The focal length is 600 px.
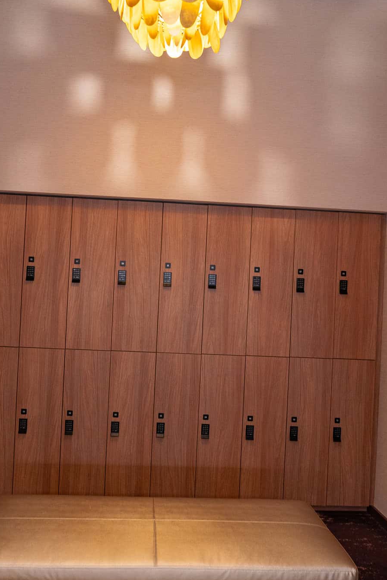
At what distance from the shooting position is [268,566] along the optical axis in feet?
8.51

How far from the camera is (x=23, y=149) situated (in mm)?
4273

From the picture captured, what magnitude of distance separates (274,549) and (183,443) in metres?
1.82

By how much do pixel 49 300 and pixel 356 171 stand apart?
250 centimetres

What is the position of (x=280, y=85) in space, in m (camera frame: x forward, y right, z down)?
(4.44, 0.65, -1.53)

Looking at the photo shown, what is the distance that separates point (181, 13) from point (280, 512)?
2.44 metres

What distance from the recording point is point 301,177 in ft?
14.6

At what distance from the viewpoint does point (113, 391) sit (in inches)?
175

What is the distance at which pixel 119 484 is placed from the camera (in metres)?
4.44

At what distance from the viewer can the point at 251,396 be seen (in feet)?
14.8

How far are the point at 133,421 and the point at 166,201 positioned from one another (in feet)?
5.46

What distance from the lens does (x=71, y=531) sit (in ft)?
8.97

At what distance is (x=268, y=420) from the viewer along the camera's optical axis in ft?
14.9

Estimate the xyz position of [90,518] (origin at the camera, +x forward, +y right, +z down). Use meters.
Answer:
(2.92, -0.51, 1.12)

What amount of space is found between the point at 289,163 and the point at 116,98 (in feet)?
4.46

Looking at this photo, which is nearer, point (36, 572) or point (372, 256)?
point (36, 572)

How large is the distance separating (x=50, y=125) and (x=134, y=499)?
105 inches

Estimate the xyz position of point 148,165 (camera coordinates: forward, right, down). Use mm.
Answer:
(4332, -330, -910)

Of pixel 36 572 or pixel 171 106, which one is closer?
pixel 36 572

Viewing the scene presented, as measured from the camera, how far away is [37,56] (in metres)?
4.29
